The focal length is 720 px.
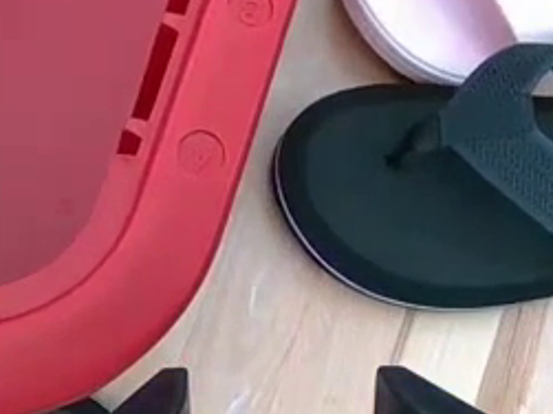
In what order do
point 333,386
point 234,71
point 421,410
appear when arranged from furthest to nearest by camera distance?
point 333,386, point 234,71, point 421,410

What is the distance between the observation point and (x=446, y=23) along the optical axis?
14.57 inches

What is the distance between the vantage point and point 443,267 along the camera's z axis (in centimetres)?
34.1

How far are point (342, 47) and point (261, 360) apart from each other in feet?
0.542

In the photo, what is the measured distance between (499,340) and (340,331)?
0.265 ft

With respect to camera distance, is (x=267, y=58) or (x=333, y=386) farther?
(x=333, y=386)

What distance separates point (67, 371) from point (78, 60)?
9.53 inches

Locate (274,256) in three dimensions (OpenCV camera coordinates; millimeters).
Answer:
(-2, 24, 339)

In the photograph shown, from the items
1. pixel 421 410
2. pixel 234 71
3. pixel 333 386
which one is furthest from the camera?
pixel 333 386

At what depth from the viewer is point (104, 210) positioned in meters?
0.136

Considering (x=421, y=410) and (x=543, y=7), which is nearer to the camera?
(x=421, y=410)

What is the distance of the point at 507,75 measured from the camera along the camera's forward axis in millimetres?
325

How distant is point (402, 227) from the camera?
0.340 meters

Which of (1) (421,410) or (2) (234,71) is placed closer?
(1) (421,410)

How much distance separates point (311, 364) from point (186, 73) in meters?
0.217

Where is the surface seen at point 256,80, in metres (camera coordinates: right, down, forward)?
(-0.004, -0.025, 0.143)

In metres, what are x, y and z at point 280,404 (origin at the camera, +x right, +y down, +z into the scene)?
(0.002, 0.090, 0.322)

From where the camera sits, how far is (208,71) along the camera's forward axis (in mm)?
141

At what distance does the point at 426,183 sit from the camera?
0.348 m

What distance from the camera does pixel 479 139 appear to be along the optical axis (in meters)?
0.322

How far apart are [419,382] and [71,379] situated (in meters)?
0.061

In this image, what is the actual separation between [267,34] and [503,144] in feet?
0.662

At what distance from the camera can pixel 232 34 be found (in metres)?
0.144
